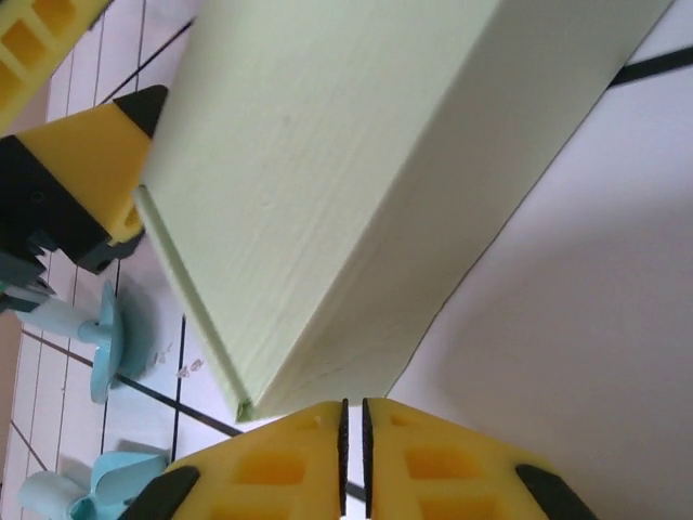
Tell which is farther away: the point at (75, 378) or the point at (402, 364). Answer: the point at (75, 378)
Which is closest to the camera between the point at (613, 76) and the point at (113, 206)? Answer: the point at (613, 76)
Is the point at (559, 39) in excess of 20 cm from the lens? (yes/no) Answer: no
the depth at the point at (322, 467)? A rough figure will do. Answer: 6 cm
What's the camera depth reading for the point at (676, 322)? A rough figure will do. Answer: 7 cm
